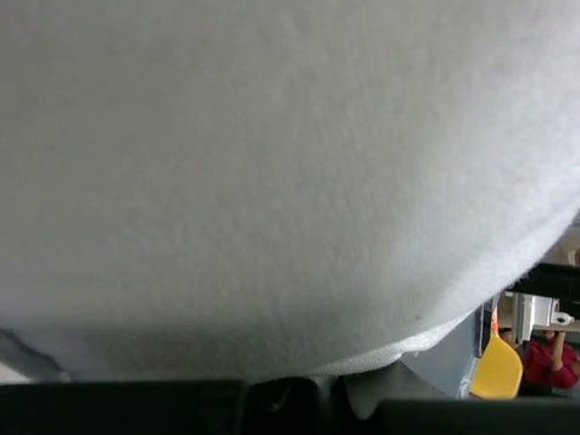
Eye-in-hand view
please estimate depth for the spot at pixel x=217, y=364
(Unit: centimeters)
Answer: around 7.9 centimeters
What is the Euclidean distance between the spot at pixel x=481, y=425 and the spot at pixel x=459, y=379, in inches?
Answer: around 32.3 inches
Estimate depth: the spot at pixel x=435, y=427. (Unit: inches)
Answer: around 1.2 inches
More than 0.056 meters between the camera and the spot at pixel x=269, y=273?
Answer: yes
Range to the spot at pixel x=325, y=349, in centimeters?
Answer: around 8.0 centimeters
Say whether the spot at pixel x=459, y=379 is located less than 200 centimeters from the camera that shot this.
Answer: yes
